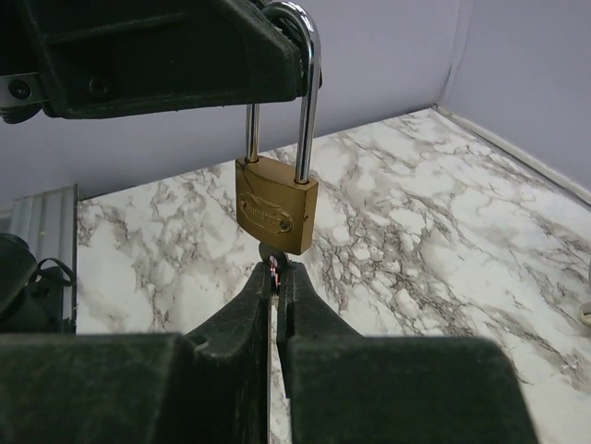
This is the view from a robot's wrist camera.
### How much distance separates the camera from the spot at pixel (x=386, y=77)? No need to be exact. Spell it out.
Seven hundred eighteen millimetres

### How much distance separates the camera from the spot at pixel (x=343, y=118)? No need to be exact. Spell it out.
Seven hundred forty-two millimetres

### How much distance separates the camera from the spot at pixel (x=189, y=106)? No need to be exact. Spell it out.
One hundred ten millimetres

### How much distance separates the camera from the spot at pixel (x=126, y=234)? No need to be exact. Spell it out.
Five hundred thirty millimetres

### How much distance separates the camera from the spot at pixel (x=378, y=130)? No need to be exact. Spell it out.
Seven hundred fourteen millimetres

